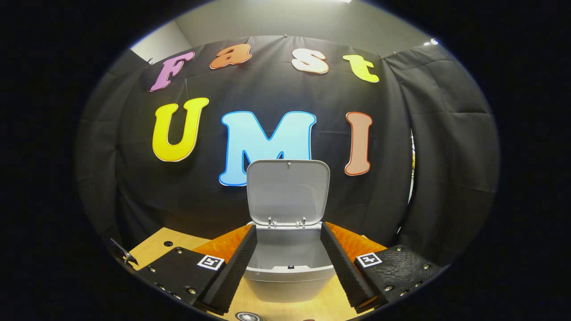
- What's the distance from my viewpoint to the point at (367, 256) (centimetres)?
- 6.1 cm
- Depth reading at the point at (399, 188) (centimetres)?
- 58.2 cm
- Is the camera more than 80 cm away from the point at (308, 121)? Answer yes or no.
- No
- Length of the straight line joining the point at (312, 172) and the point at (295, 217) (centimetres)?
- 14.6 cm
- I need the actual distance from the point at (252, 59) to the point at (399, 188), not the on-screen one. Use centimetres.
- 108.9 cm
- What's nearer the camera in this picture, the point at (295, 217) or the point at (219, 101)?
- The point at (295, 217)
